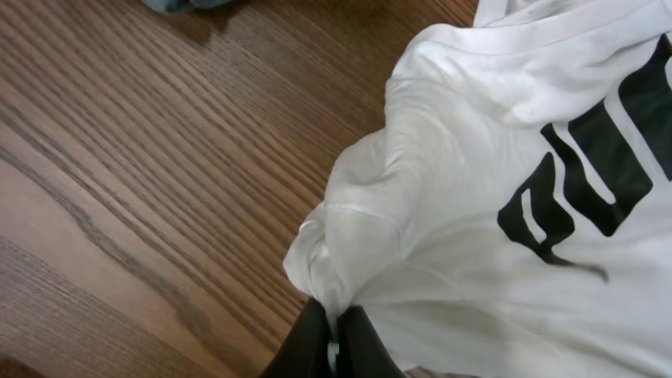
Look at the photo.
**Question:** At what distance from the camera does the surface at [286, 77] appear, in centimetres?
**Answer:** 20.2

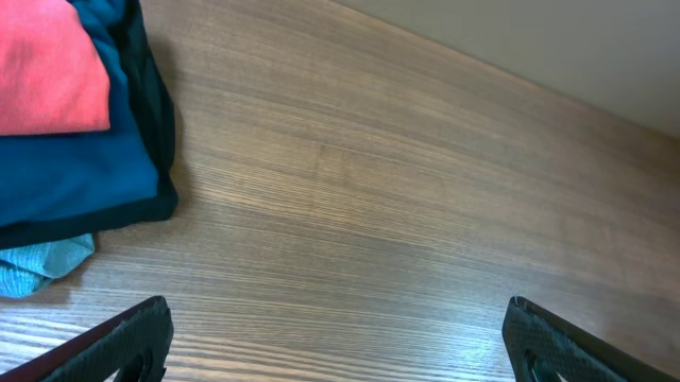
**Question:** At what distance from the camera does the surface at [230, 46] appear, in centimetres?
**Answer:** 41.8

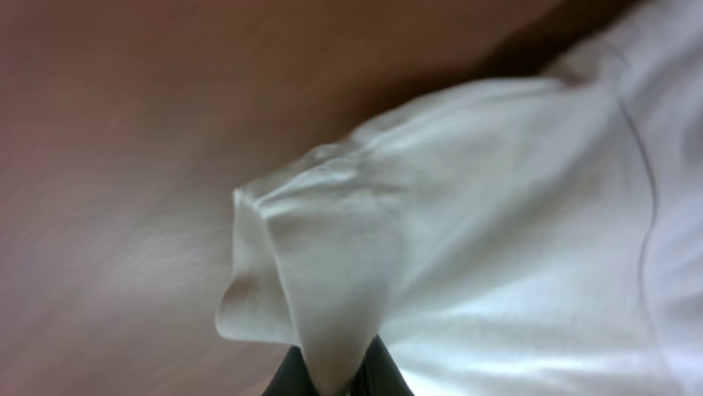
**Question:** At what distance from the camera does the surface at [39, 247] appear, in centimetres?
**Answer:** 14.1

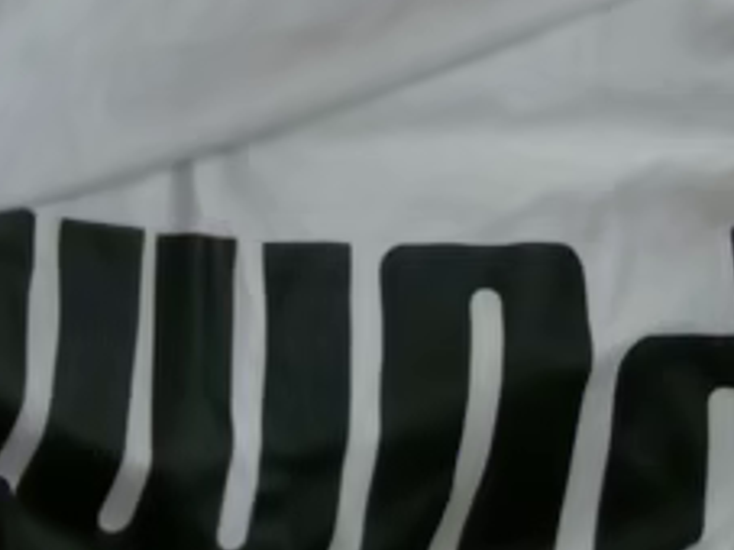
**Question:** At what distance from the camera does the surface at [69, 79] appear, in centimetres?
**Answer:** 26.7

